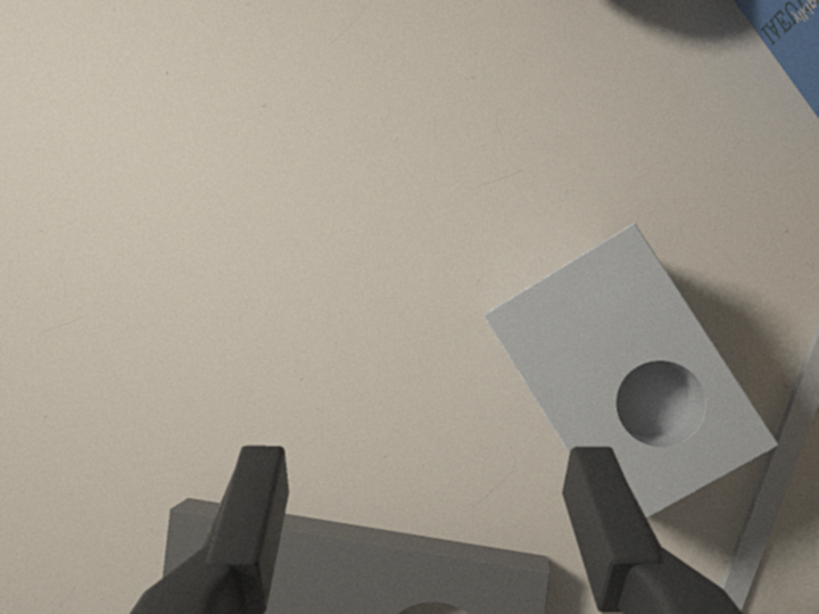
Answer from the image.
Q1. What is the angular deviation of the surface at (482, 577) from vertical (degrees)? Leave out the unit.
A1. 90

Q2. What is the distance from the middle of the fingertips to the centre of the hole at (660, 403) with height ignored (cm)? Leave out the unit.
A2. 7.3

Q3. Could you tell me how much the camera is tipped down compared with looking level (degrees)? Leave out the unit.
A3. 83

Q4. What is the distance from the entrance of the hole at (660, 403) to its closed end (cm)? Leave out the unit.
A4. 2.0

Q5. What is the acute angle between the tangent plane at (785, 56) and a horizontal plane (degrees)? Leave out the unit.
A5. 90

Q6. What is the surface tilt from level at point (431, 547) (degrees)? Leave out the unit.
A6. 89

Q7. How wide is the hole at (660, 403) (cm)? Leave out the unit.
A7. 3.0

